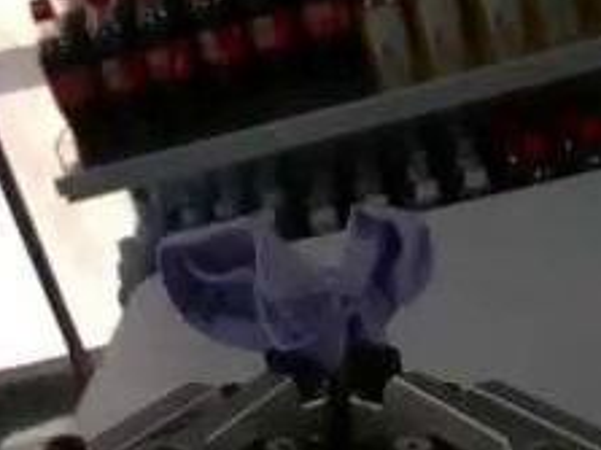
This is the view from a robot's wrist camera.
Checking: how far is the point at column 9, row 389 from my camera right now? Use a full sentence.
Measured from the camera, the point at column 9, row 389 is 219.3 centimeters away.

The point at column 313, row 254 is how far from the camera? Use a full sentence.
The point at column 313, row 254 is at a depth of 62.6 centimeters.

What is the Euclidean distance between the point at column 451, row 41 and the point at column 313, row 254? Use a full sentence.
Taking depth into account, the point at column 451, row 41 and the point at column 313, row 254 are 57.7 centimeters apart.

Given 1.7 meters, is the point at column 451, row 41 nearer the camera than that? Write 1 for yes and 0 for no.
1

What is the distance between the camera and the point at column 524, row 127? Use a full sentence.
In this image, the depth of the point at column 524, row 127 is roughly 121.0 centimeters.

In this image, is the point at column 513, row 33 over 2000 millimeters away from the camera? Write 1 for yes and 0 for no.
0

